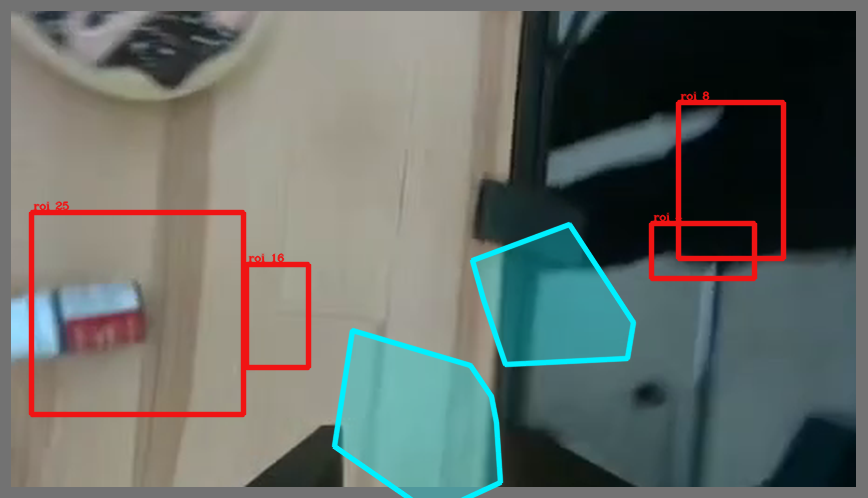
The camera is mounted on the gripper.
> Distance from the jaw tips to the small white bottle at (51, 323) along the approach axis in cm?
6.7 centimetres
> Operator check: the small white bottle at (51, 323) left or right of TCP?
left
